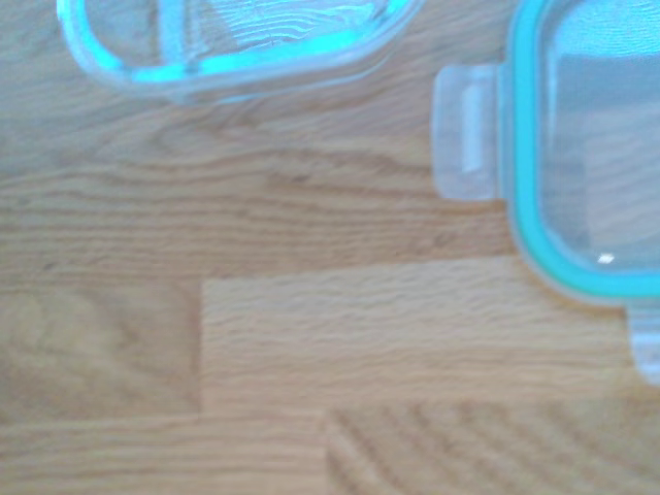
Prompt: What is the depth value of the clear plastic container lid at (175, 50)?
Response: Around 26.1 cm

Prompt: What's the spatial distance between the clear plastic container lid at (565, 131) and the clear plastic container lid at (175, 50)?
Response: Around 16.0 cm

